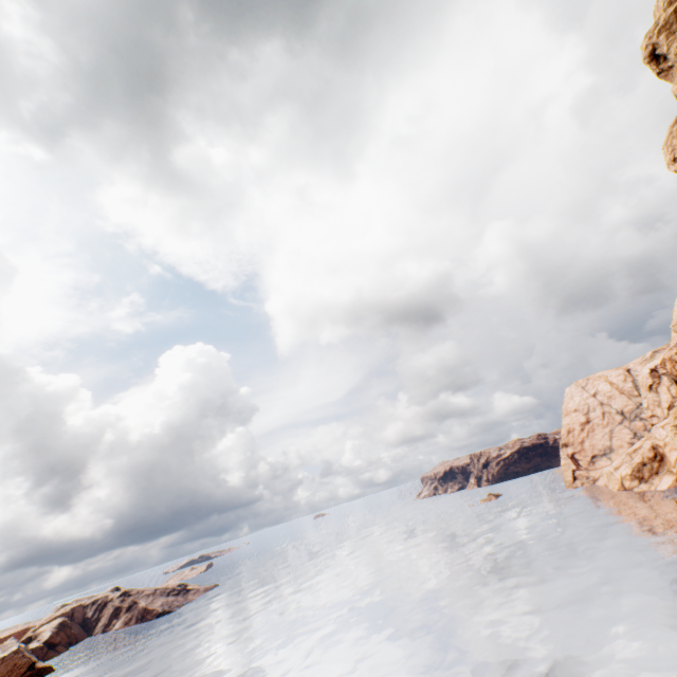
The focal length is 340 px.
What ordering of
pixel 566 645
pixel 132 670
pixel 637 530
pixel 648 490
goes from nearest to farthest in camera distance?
1. pixel 566 645
2. pixel 637 530
3. pixel 132 670
4. pixel 648 490

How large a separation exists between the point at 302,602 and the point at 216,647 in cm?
1740

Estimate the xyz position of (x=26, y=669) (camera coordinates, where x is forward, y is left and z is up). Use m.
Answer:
(74.31, 68.39, -72.57)

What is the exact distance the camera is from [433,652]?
36469mm

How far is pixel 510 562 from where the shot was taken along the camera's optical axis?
5497 cm

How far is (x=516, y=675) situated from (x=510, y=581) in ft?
71.2

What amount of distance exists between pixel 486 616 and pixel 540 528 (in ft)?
118

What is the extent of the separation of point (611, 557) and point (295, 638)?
153 ft

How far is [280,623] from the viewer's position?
61.1m

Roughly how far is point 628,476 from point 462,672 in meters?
68.1

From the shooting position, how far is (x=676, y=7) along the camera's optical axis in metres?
22.0

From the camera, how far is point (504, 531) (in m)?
73.9

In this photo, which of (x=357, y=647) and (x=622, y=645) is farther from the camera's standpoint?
(x=357, y=647)

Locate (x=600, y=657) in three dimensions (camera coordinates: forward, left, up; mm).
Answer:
(27859, -21547, -26249)

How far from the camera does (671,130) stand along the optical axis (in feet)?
65.0

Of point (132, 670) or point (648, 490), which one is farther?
point (648, 490)

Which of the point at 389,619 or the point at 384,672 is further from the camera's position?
the point at 389,619

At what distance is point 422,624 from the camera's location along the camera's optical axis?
43.3 metres

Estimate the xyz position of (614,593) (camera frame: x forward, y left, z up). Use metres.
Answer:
(36.34, -29.59, -27.43)

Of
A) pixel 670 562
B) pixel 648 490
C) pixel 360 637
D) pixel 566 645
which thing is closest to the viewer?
pixel 566 645

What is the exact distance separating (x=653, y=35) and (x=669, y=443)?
79.7m

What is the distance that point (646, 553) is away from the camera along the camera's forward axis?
43.0 meters

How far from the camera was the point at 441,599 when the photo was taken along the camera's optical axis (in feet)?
162
